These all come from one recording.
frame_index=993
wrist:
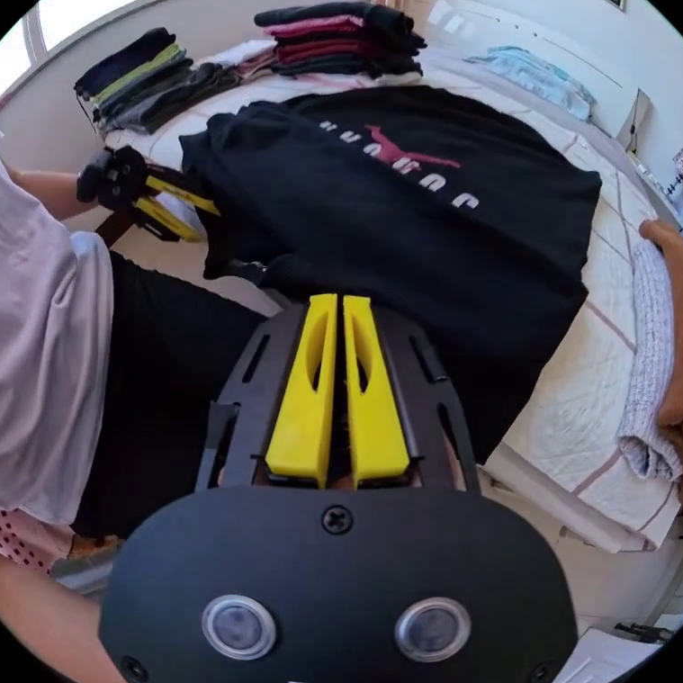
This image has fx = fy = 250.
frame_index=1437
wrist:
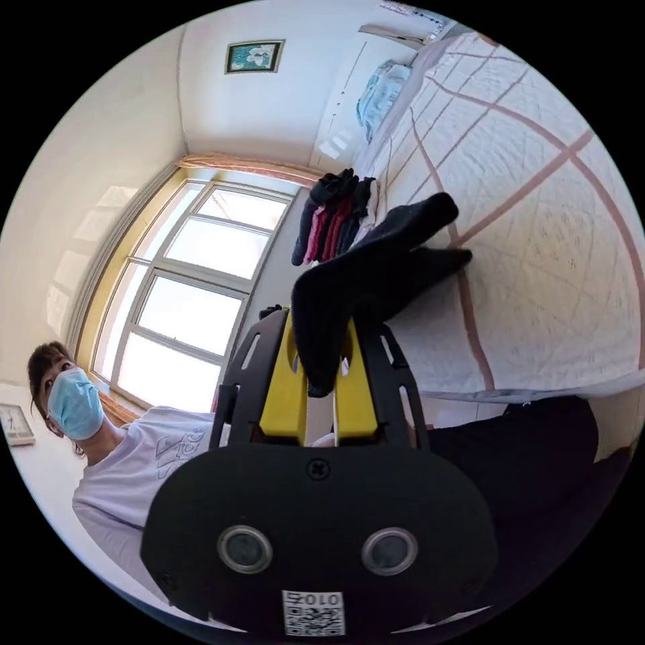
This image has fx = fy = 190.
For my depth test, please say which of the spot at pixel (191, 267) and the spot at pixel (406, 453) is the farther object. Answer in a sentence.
When the spot at pixel (191, 267) and the spot at pixel (406, 453) are compared by camera distance, the farther is the spot at pixel (191, 267).

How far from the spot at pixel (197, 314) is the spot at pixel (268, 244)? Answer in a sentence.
The estimated distance from the spot at pixel (197, 314) to the spot at pixel (268, 244) is 102.9 cm.

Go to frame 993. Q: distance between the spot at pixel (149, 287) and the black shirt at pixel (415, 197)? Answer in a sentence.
The estimated distance from the black shirt at pixel (415, 197) to the spot at pixel (149, 287) is 34.7 cm.

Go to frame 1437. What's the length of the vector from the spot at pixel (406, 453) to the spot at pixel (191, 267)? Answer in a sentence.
The spot at pixel (191, 267) lies at a distance from the spot at pixel (406, 453) of about 230.8 cm.

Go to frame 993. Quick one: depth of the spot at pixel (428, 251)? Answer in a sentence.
Seen from the camera, the spot at pixel (428, 251) lies at a depth of 22.4 cm.

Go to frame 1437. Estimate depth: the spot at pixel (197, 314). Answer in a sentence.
The distance between the camera and the spot at pixel (197, 314) comes out to 164.6 cm.

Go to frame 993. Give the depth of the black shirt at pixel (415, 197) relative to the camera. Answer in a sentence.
The camera is separated from the black shirt at pixel (415, 197) by 24.2 cm.

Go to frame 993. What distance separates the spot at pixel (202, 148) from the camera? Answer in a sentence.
The spot at pixel (202, 148) lies at roughly 30.3 cm from the camera.

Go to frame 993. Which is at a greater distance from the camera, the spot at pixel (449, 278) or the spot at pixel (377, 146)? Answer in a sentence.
Checking the spot at pixel (449, 278) against the spot at pixel (377, 146), the farther from the camera turns out to be the spot at pixel (377, 146).

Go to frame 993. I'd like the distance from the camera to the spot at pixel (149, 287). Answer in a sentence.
The spot at pixel (149, 287) appears at a camera distance of 27.3 cm.

